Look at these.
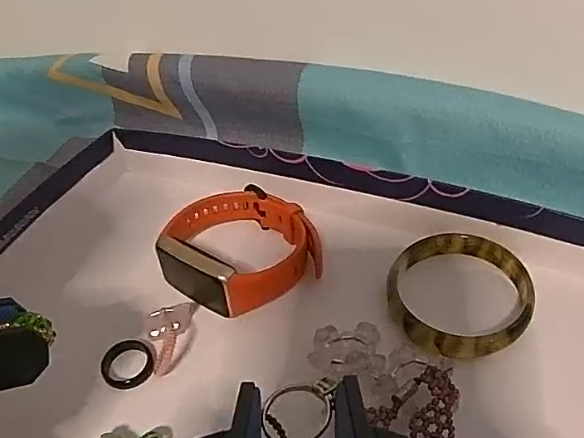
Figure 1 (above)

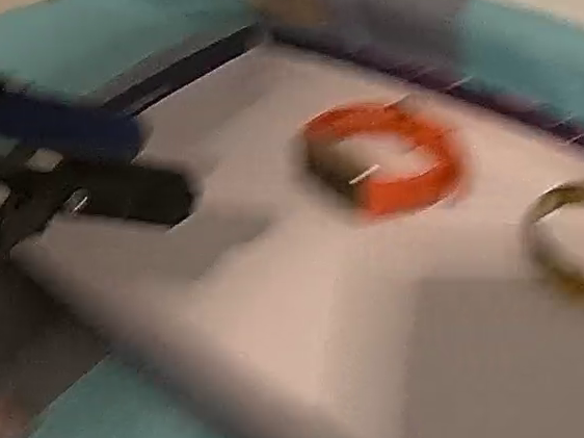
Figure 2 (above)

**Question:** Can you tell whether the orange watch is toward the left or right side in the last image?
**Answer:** right

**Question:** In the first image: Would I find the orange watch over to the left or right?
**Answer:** left

